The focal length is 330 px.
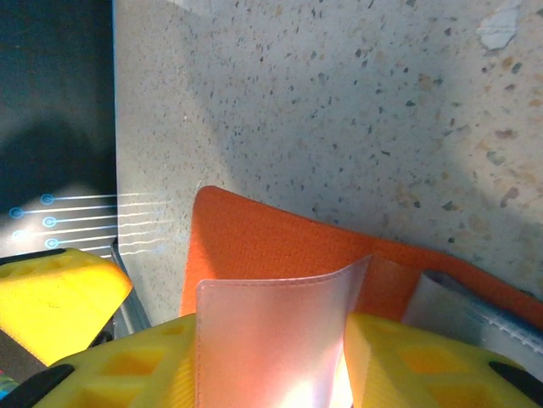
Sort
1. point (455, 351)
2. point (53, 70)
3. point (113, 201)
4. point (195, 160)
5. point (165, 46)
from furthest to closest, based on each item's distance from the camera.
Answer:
point (113, 201) > point (53, 70) > point (165, 46) > point (195, 160) > point (455, 351)

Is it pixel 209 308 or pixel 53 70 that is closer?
pixel 209 308

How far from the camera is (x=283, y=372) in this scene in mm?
82

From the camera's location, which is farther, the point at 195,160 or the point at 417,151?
the point at 195,160

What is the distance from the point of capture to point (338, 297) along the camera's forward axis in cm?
8.5

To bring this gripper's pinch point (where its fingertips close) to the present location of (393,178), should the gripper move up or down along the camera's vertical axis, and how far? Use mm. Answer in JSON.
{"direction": "up", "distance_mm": 43}

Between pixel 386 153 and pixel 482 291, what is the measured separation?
0.145ft

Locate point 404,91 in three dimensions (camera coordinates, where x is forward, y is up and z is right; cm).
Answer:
(9.2, 3.2, 3.7)

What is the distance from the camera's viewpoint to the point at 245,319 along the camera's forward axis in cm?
7.8

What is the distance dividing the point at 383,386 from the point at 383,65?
8.4cm

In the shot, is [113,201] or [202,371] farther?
[113,201]

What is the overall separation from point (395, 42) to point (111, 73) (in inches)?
19.75

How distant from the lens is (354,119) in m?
0.108

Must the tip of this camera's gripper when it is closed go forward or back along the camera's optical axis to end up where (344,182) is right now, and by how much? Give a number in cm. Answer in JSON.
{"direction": "forward", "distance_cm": 2.0}

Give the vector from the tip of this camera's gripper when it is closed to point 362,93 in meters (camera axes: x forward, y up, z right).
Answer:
(0.011, 0.070, 0.027)

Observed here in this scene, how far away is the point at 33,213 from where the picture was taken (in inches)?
19.38

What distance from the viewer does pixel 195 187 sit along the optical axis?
0.226 m

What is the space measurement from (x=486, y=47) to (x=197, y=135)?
0.564ft

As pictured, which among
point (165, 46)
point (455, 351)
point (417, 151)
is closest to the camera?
point (455, 351)

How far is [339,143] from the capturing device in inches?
4.46

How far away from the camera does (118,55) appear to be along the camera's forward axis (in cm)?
40.2

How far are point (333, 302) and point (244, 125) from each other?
0.108 m

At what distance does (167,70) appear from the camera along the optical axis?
255 millimetres

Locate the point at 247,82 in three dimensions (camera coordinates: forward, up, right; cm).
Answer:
(16.0, 6.0, -1.2)

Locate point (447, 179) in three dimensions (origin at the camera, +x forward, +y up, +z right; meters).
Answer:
(0.084, 0.007, 0.044)

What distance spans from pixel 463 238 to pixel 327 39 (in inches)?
3.09

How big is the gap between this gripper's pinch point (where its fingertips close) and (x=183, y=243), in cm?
17.6
